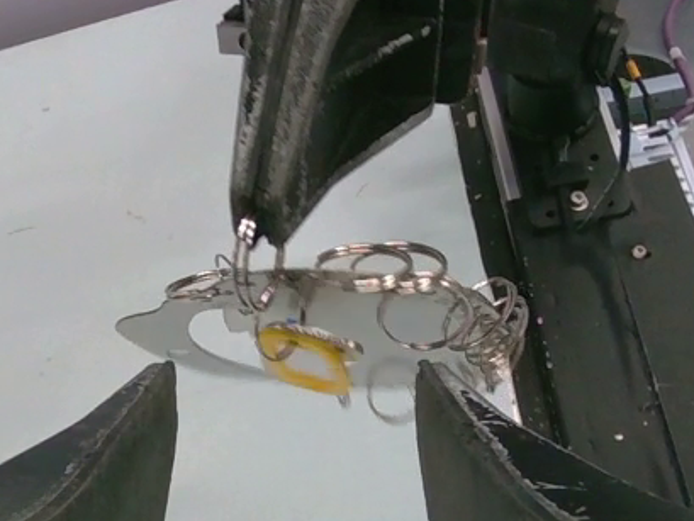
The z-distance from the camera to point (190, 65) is 697 millimetres.
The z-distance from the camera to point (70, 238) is 625 millimetres.
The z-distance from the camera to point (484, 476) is 90 millimetres.
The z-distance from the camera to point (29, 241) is 633 millimetres.
